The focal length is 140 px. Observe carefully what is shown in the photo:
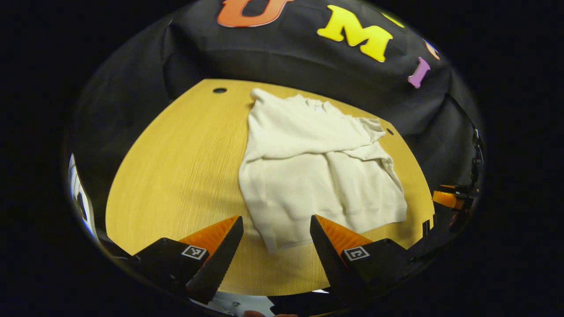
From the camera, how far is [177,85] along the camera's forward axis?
46.1 cm

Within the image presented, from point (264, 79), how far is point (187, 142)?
471 millimetres

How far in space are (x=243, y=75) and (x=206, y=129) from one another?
41.3 cm

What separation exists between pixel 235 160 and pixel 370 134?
400 mm

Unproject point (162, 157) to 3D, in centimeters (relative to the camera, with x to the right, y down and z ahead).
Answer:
(-23.3, -0.8, 20.6)

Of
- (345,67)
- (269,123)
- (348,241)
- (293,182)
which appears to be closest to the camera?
(348,241)

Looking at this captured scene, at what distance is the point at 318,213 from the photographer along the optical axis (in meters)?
0.207

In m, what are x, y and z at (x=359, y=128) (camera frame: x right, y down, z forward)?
(0.248, -0.117, 0.383)

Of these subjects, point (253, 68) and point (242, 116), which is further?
point (253, 68)

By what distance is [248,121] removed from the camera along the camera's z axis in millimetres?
307

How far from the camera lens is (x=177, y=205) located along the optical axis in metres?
0.164

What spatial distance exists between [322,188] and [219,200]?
172mm

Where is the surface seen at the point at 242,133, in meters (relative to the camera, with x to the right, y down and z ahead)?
(-0.081, -0.069, 0.287)

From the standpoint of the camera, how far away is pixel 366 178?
0.891 ft

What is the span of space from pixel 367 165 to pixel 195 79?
0.791 m

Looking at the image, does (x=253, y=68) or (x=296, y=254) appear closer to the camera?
(x=296, y=254)

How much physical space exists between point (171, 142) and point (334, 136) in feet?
1.236

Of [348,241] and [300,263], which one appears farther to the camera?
[300,263]

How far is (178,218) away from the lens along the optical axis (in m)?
0.151

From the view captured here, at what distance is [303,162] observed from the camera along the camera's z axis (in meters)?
0.262

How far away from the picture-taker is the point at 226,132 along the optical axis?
0.280 meters

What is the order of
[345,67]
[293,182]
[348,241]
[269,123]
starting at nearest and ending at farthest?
[348,241], [293,182], [269,123], [345,67]

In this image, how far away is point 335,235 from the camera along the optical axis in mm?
98
